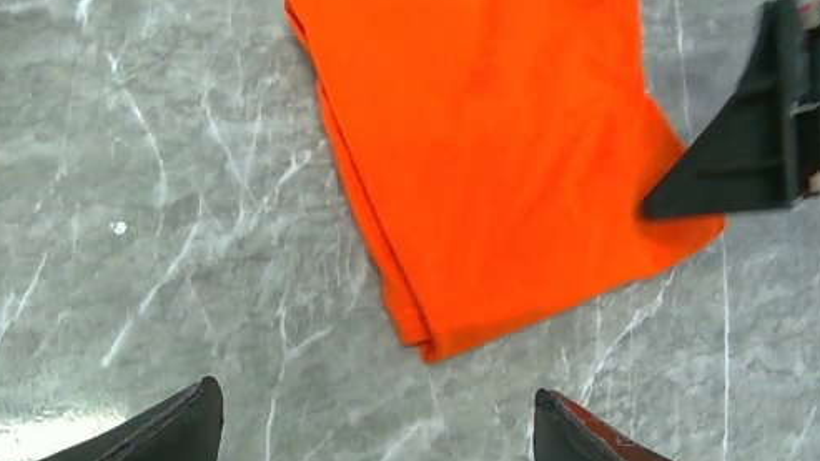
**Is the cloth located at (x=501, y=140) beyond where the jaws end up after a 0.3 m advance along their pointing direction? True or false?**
False.

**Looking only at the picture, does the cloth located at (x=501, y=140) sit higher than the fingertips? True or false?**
True.

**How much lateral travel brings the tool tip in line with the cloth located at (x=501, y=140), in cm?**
6.1 right

